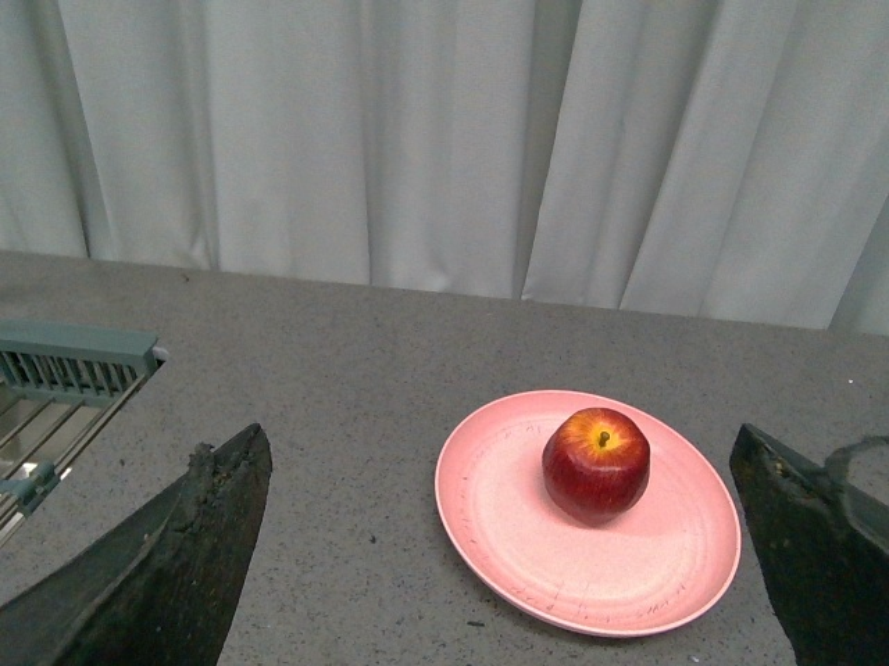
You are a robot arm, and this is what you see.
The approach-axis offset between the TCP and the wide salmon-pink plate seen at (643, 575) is 6.9 inches.
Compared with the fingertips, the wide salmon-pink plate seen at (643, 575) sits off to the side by 5.2 inches to the right.
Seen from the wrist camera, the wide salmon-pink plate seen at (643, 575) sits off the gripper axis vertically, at 10.7 inches down.
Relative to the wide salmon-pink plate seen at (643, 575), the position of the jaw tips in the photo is higher.
